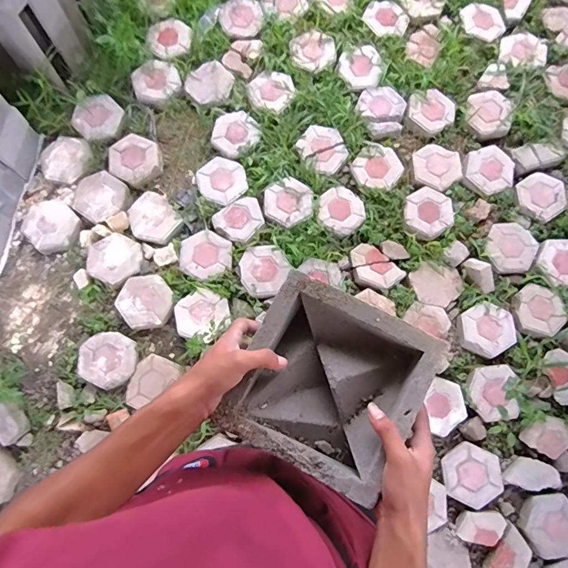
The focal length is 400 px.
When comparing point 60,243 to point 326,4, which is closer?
point 60,243

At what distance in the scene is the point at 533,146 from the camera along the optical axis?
170.3cm

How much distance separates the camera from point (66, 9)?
167.2cm

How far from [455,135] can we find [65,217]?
5.281ft

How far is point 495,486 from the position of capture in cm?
128.6

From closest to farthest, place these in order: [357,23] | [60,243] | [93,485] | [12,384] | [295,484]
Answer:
[93,485]
[295,484]
[12,384]
[60,243]
[357,23]

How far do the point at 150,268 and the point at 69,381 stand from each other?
1.652 ft

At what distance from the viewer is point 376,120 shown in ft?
5.795

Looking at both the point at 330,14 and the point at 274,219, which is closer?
the point at 274,219

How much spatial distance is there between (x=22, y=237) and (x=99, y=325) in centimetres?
50.3

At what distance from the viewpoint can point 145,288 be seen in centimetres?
155.6

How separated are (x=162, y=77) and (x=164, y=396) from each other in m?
1.771

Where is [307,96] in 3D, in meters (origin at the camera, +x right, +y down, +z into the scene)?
(0.102, -0.776, 1.796)

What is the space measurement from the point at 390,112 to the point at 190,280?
1089 millimetres

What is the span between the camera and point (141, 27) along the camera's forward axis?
185.3cm

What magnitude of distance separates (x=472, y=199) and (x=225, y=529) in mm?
1662

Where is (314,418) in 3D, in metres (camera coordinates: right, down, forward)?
(0.037, 0.160, 0.460)

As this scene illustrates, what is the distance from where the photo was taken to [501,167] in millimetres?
1668

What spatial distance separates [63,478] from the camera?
15.34 inches

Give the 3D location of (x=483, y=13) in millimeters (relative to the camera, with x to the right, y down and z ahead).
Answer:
(884, -1177, 1882)

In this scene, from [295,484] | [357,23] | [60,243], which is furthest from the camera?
[357,23]

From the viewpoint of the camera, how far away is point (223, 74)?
72.92 inches

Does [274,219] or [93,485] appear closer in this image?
[93,485]
